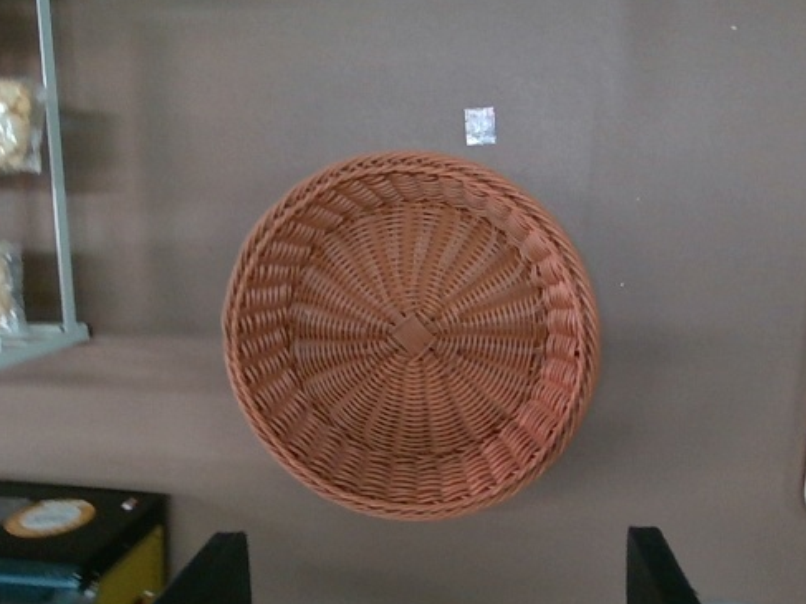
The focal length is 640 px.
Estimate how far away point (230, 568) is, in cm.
13.5
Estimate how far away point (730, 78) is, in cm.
51.2
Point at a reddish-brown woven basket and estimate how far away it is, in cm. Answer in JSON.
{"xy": [412, 315], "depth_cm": 53.8}
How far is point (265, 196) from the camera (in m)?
0.542
